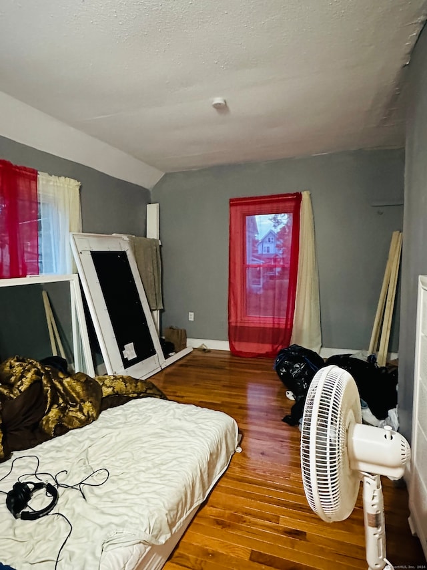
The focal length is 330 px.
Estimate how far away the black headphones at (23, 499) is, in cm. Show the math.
Edges: (5, 500), (58, 500)
True span ≈ 21.3 cm
Span in pixels = 58 - 5 = 53 px
Distance from the camera = focal length * true span / span in pixels = 330 * 21.3 / 53 = 132.6 cm
